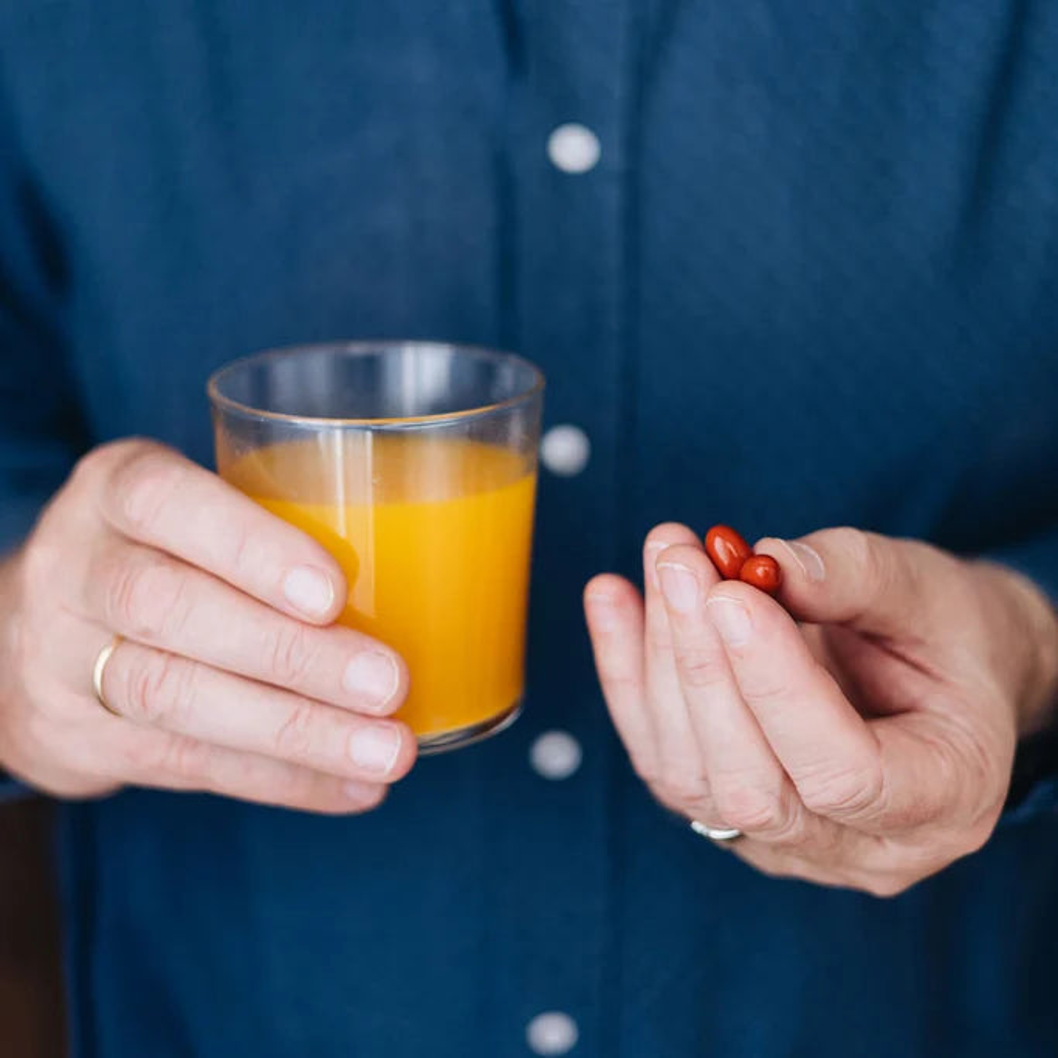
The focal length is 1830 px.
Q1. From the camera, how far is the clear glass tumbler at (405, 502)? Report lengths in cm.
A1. 42.8 cm

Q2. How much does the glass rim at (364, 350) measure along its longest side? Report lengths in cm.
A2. 8.2 cm

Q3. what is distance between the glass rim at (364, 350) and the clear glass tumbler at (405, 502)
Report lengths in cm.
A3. 6.7 cm

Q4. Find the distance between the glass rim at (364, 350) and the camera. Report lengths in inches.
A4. 18.9 in

